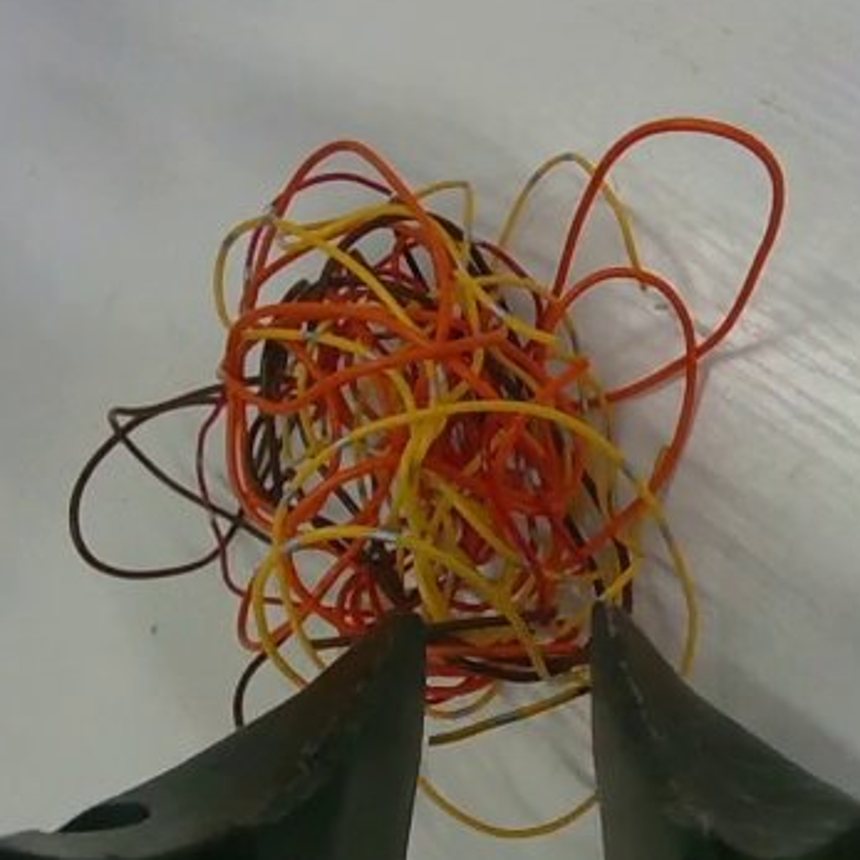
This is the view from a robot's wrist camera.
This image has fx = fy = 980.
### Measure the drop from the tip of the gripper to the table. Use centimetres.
The tips are 5.0 cm up.

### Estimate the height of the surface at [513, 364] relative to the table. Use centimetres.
It's 3.4 cm up.

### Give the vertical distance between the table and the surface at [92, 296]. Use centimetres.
Its height is 0.0 cm.

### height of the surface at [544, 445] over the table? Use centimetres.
Its height is 2.6 cm.

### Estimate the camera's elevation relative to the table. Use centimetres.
It's 18.3 cm up.

